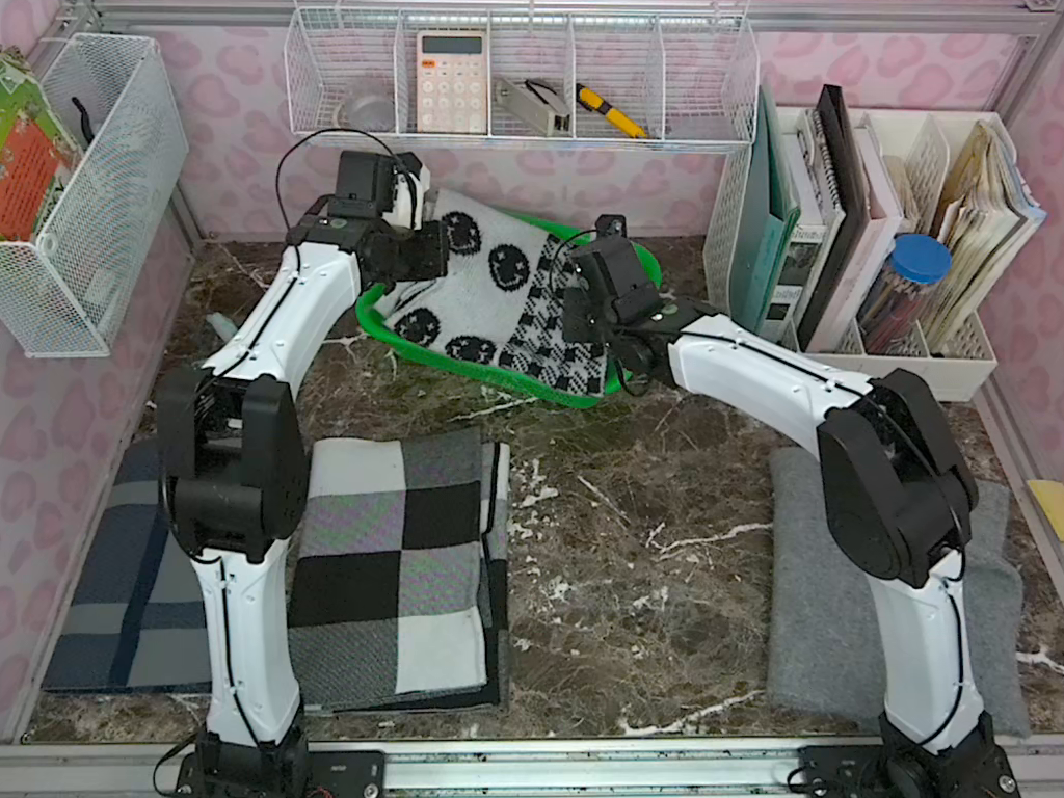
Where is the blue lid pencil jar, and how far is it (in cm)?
(892, 320), 98.1 cm
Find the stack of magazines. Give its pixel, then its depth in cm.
(988, 209), 88.8 cm
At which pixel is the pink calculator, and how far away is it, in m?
(452, 63), 0.964 m
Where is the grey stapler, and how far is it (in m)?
(550, 114), 0.913 m
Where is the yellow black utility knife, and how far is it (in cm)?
(621, 122), 99.2 cm
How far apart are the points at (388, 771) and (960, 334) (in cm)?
88.0
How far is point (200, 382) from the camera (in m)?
0.558
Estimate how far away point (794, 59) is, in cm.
104.1
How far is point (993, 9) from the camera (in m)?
0.970
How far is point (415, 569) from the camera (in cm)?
87.4
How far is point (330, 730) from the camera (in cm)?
78.9
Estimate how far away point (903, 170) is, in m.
1.031
